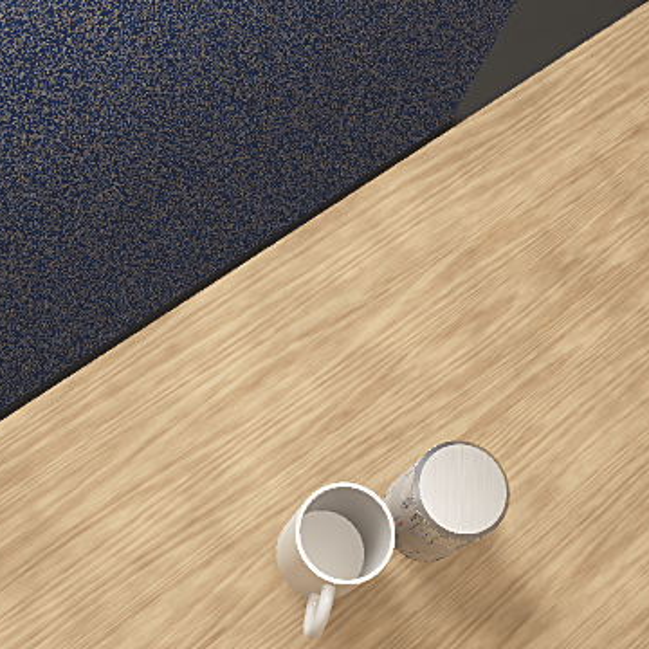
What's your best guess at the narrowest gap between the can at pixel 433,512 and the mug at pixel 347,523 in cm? about 1.7 cm
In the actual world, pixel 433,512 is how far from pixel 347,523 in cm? about 11.4 cm
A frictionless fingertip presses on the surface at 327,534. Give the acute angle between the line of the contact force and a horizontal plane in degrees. about 90°
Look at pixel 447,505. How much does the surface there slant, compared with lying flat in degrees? about 0°
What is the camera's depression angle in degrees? about 67°
